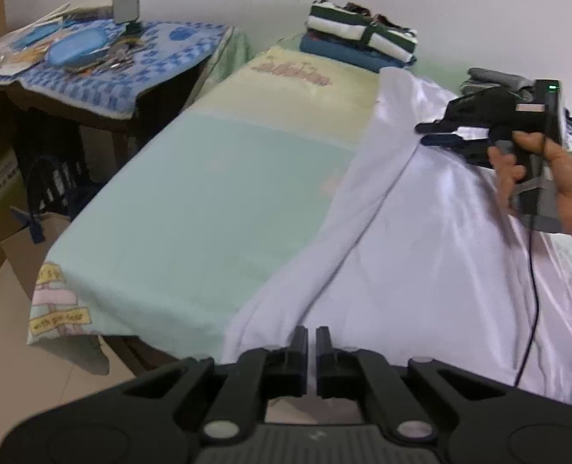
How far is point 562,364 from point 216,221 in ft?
1.052

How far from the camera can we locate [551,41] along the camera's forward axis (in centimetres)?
53.0

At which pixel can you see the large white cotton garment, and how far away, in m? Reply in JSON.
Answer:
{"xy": [434, 234], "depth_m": 0.277}

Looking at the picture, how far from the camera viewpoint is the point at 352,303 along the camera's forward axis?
0.221 m

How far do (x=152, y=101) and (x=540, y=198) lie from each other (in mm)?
641

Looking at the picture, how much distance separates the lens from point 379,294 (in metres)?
0.226

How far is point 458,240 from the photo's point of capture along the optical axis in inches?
11.00

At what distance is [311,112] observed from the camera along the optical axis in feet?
1.357

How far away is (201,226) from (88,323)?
12.6cm

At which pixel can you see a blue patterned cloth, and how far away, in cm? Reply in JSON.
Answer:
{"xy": [149, 68], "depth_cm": 50.5}

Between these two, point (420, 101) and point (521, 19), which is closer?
point (420, 101)

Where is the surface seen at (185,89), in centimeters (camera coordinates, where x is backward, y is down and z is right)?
(-63.2, -30.2, -21.7)

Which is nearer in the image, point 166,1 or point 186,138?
point 186,138

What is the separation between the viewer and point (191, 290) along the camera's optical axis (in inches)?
8.55

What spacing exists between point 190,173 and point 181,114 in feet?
0.407

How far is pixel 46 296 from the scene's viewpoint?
0.214 metres

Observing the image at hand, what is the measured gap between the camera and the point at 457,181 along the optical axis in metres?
0.354

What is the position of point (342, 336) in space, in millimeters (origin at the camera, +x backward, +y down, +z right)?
(-202, 67, 36)

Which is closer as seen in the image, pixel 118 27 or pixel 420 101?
pixel 420 101
